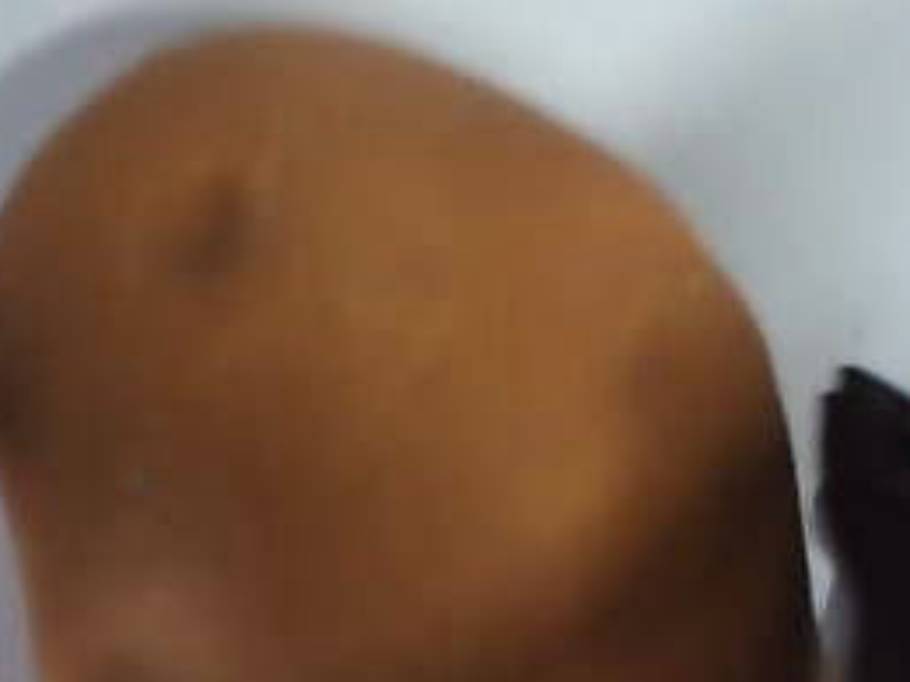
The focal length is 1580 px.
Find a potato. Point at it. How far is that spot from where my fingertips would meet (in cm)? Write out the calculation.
Where the fingertips would meet: at (364, 428), depth ≈ 13.3 cm
Potato: at (393, 491), depth ≈ 11.3 cm
Ahead = object depth − fingertip depth = 11.3 − 13.3 = -2.0 cm
Right of the fingertips ≈ 0.2 cm
Down from the fingertips ≈ 0.1 cm
Distance = √(ahead² + right² + down²) = √((-2.0)² + 0.2² + 0.1²) = 2.0 cm
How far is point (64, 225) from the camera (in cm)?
12.5
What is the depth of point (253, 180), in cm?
12.1
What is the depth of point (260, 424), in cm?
11.5
